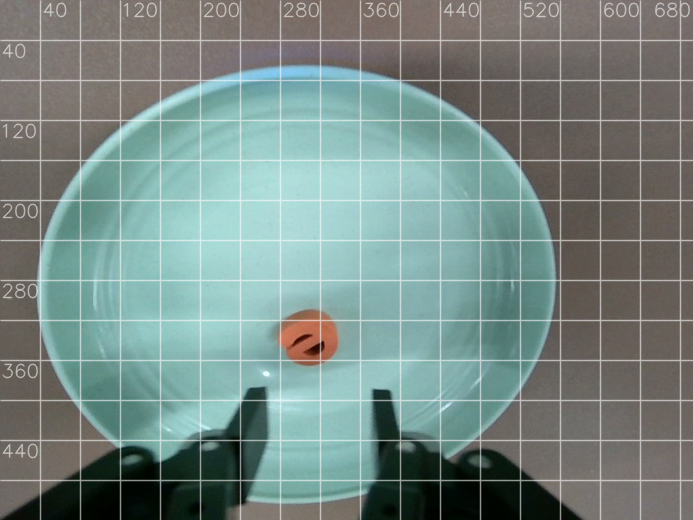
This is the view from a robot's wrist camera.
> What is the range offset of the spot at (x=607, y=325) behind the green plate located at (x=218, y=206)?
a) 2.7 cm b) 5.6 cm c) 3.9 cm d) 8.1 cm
b
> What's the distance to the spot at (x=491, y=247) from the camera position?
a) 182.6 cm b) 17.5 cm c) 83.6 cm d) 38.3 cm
b
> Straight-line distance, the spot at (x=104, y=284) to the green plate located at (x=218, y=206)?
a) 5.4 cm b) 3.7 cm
a
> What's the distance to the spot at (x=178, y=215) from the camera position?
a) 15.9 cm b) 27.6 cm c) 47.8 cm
a
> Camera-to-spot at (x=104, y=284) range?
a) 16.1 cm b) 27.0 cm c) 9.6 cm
a
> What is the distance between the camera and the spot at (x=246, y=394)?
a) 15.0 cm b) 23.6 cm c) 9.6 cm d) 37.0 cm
a
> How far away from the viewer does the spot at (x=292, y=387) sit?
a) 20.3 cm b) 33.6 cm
a
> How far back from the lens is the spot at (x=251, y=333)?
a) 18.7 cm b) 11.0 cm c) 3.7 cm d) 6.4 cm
a
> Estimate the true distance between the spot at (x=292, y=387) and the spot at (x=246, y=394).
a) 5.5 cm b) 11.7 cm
a
